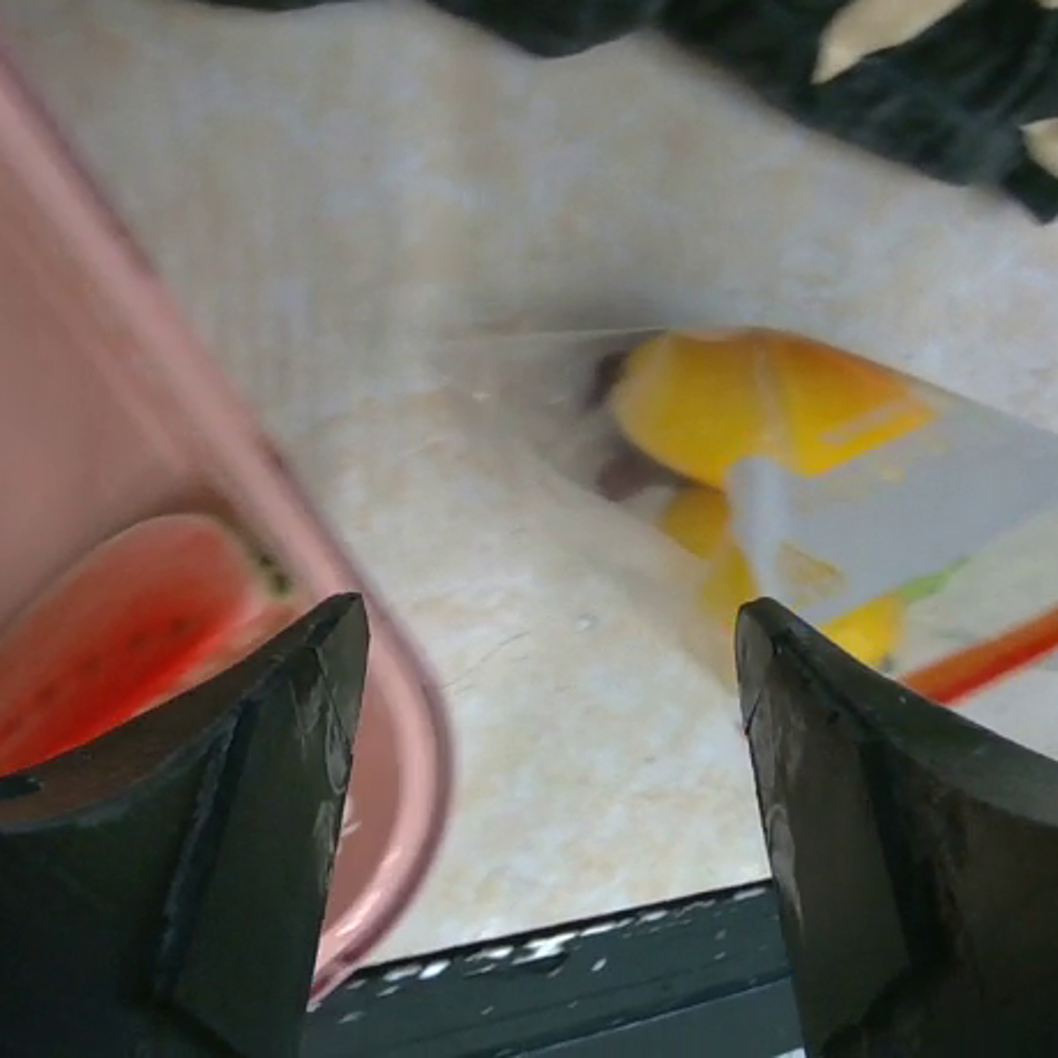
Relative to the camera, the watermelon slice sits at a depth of 30.0 cm.
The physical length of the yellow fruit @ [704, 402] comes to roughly 11.2 cm.
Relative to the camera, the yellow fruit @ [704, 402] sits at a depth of 32.3 cm.
